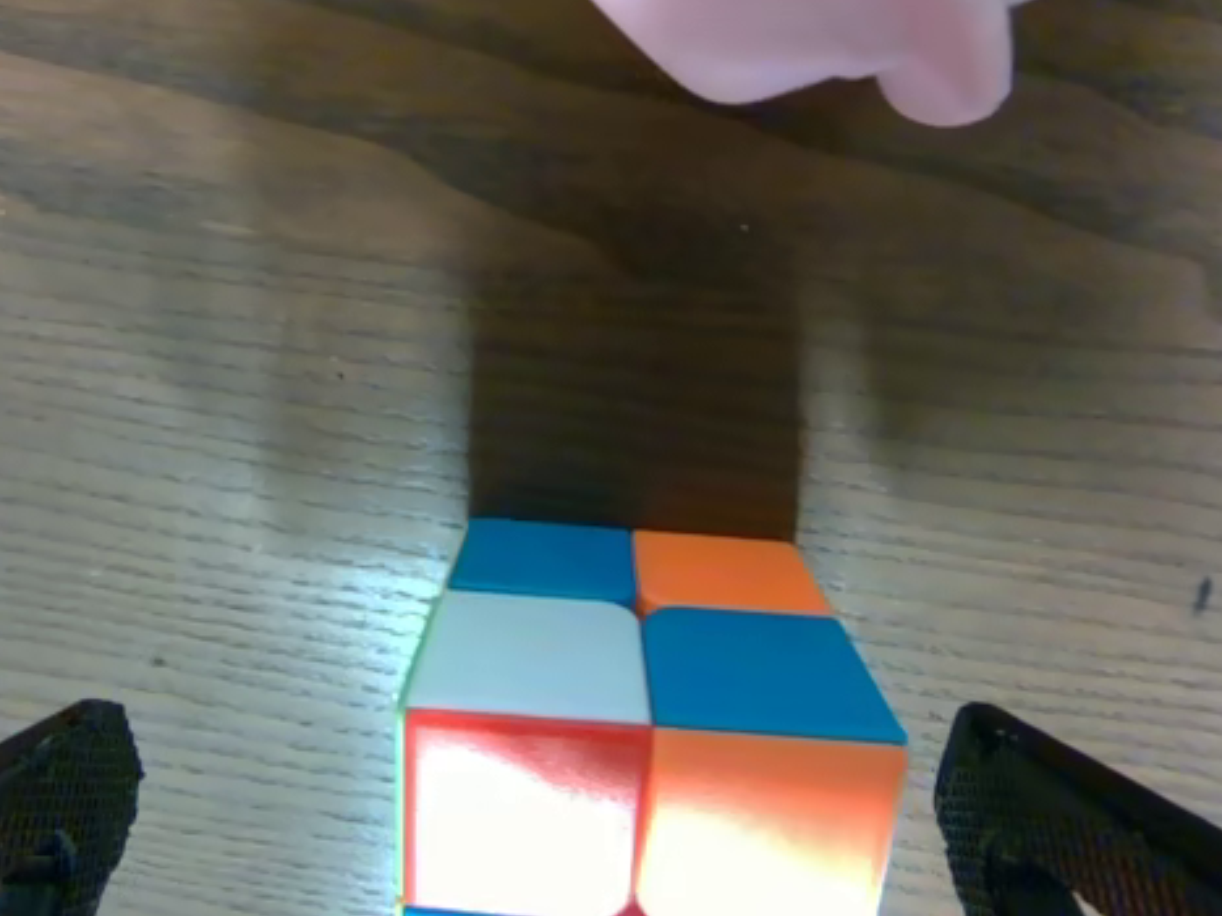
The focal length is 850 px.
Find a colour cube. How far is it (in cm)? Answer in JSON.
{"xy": [652, 736], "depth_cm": 8.2}
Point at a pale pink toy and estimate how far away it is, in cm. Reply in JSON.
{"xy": [752, 37], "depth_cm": 8.0}
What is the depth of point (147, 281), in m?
0.123
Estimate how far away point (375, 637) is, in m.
0.137
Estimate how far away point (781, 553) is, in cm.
12.2
